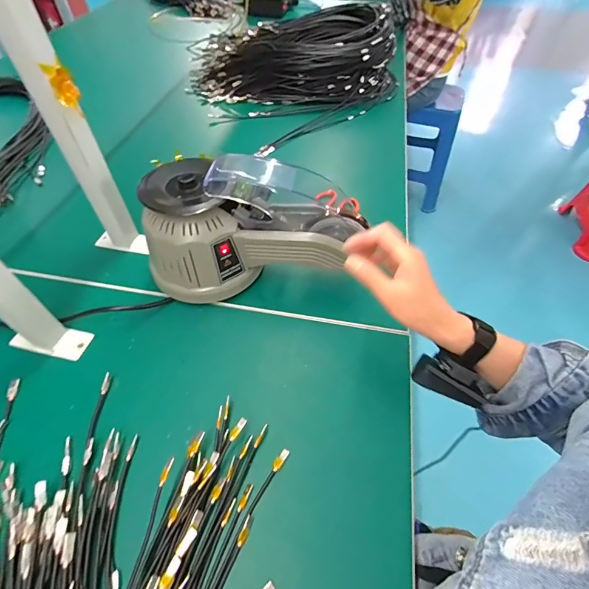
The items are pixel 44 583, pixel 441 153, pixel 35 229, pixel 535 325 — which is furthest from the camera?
pixel 535 325

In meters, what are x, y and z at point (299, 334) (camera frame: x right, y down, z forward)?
(0.006, 0.054, 0.458)

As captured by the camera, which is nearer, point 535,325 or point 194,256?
point 194,256

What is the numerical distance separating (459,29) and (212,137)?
1.090 m

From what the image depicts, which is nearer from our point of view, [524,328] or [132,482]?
[132,482]

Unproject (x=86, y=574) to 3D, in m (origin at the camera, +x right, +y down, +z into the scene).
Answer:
(-0.182, 0.245, 0.300)

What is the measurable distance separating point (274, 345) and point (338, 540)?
0.720 feet

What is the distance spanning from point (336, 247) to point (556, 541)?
0.317 metres

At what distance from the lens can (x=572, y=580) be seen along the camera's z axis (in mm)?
192

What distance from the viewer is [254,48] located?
2.949 ft

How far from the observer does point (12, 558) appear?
30.1 centimetres

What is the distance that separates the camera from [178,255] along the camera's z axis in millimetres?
423

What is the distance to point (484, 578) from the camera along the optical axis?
21.6 centimetres

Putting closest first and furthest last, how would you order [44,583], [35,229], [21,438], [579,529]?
[579,529], [44,583], [21,438], [35,229]

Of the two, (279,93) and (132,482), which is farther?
(279,93)

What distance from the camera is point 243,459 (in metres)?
0.357

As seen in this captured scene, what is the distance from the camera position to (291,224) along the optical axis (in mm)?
442

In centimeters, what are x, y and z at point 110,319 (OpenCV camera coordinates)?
(-25.2, 3.4, 46.9)

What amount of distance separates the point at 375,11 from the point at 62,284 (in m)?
1.023

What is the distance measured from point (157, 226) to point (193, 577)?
36.1 centimetres

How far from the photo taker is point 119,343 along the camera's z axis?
44.5cm

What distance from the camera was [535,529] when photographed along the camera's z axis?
0.211 m

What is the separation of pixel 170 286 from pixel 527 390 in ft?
1.426
